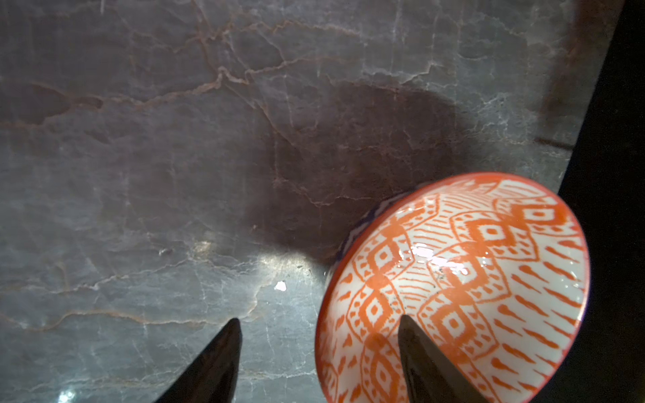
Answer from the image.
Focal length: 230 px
Horizontally, the orange-patterned bowl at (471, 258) is offset from the gripper to the right.
Measured from the camera, the orange-patterned bowl is 5.0 inches away.
